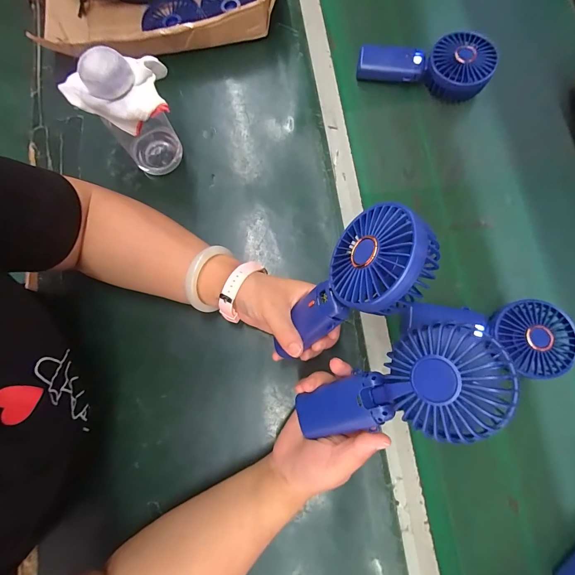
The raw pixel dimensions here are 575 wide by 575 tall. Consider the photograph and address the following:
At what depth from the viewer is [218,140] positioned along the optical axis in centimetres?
45.1

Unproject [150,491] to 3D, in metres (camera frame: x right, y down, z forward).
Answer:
(-0.152, 0.226, 0.360)

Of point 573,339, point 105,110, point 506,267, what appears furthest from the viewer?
point 506,267

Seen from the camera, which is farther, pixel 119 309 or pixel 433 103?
pixel 433 103

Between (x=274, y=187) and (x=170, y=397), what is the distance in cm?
29.2

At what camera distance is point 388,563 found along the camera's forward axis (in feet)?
1.098

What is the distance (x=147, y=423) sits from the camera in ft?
1.229

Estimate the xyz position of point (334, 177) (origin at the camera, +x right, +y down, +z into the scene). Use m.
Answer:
(0.064, -0.150, 0.443)

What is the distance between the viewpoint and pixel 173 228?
37.4cm

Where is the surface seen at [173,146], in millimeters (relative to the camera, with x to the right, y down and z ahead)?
(-153, -189, 436)

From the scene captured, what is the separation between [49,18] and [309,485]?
697 millimetres

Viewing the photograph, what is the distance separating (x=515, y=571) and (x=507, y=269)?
1.150 feet

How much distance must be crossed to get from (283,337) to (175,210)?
245 millimetres

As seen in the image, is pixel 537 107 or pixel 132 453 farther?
pixel 537 107

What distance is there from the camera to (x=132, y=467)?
367 mm

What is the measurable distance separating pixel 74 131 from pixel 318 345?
44.8cm

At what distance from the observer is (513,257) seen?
428 mm

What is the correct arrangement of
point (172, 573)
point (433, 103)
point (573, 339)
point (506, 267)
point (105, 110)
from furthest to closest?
point (433, 103) → point (506, 267) → point (573, 339) → point (105, 110) → point (172, 573)

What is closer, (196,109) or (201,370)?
(201,370)

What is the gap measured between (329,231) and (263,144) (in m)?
0.154

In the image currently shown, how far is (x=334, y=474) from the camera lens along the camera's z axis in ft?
0.916

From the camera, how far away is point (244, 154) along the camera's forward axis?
0.445 m

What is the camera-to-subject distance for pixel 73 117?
0.454m
